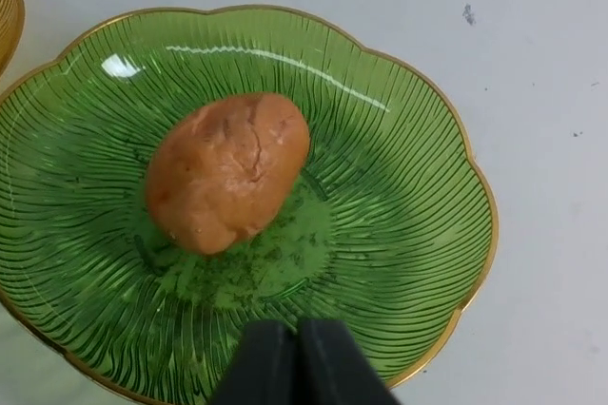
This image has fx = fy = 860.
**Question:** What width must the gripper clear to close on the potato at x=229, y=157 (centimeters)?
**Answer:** 6.2 cm

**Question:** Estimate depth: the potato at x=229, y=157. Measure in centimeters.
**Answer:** 39.4 cm

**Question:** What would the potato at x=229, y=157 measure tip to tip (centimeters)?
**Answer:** 8.8 cm

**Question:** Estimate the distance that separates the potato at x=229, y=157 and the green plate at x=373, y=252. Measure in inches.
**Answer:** 3.9 in

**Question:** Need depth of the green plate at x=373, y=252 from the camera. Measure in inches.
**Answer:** 17.4 in

